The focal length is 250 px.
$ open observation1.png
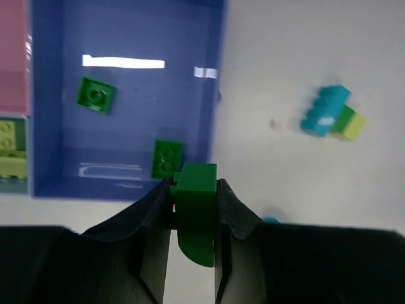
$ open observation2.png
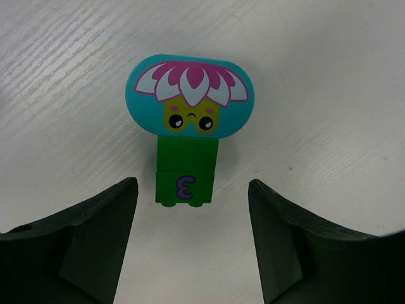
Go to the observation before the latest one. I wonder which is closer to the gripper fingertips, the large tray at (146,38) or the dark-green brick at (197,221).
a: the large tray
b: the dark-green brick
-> b
